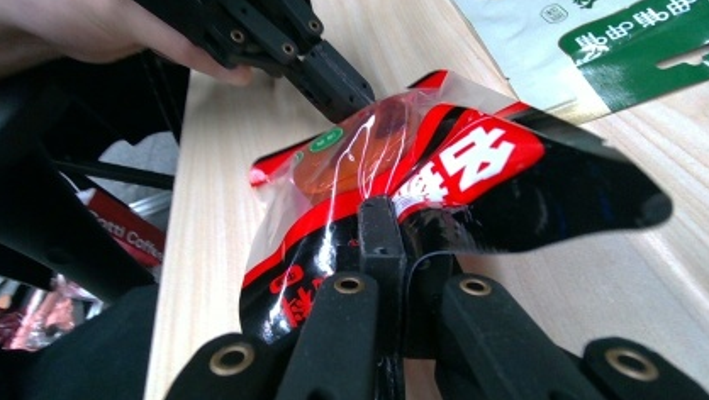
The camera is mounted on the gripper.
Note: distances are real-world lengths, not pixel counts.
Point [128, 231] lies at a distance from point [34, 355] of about 34.5 inches.
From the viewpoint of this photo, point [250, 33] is 6.3 inches away.
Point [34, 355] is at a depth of 9.9 inches.
